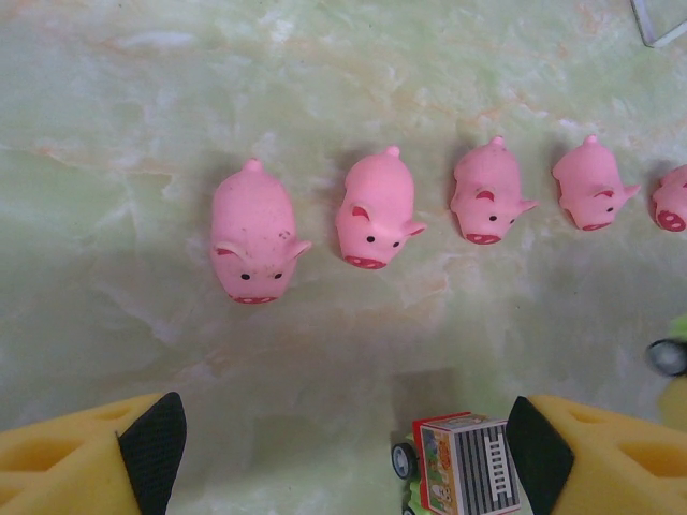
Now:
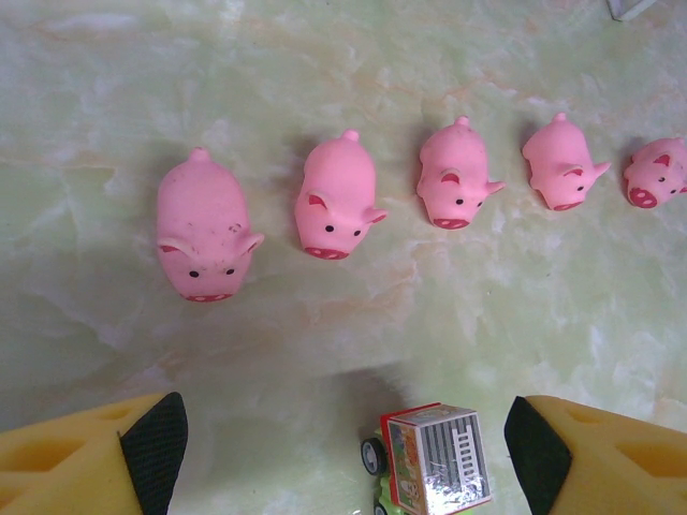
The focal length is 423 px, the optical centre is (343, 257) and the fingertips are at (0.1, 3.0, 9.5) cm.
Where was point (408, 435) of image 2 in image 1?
[442, 440]
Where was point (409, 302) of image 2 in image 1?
[441, 313]
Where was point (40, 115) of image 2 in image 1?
[108, 124]
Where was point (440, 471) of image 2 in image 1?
[472, 477]
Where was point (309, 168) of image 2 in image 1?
[352, 181]
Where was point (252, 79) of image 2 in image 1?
[299, 96]
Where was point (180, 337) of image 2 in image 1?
[227, 336]
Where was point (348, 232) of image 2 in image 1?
[387, 243]
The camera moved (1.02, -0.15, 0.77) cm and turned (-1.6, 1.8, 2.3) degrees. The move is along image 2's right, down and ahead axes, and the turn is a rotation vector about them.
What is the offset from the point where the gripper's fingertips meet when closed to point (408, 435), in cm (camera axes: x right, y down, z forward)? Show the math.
Match in image 1: (442, 440)
Lens distortion: small
Without the rotation = (442, 440) rotated by (1.6, -1.8, -2.3) degrees = (434, 421)
Disparity in x = 434 - 408 = 26 px
Pixels from centre = 434 - 343 = 91 px
Depth = (focal length * move right - pixels from centre * move ahead) / disparity = (423 * 1.02 - 91 * 0.77) / 26 = (431.46 - 70.07) / 26 = 361.39 / 26 = 13.9 cm
Right of the camera = (x - centre x) * depth / focal length = (408 - 343) * 13.9 / 423 = 2.1 cm
Down from the camera = (y - centre y) * depth / focal length = (435 - 257) * 13.9 / 423 = 5.8 cm
From the fingertips = (right, down, depth) - fingertips = (2.1, 5.8, 13.9) - (0.1, 3.0, 9.5) = (2.0, 2.8, 4.4) cm
Between the fingers? no
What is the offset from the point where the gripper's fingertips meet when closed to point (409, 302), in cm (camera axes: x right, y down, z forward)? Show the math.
Match in image 1: (441, 313)
Lens distortion: small
Without the rotation = (441, 313) rotated by (1.6, -1.8, -2.3) degrees = (429, 297)
Disparity in x = 429 - 409 = 20 px
Pixels from centre = 429 - 343 = 86 px
Depth = (focal length * move right - pixels from centre * move ahead) / disparity = (423 * 1.02 - 86 * 0.77) / 20 = (431.46 - 66.22) / 20 = 365.24 / 20 = 18.3 cm
Right of the camera = (x - centre x) * depth / focal length = (409 - 343) * 18.3 / 423 = 2.9 cm
Down from the camera = (y - centre y) * depth / focal length = (302 - 257) * 18.3 / 423 = 1.9 cm
From the fingertips = (right, down, depth) - fingertips = (2.9, 1.9, 18.3) - (0.1, 3.0, 9.5) = (2.8, -1.1, 8.8) cm
Between the fingers? no
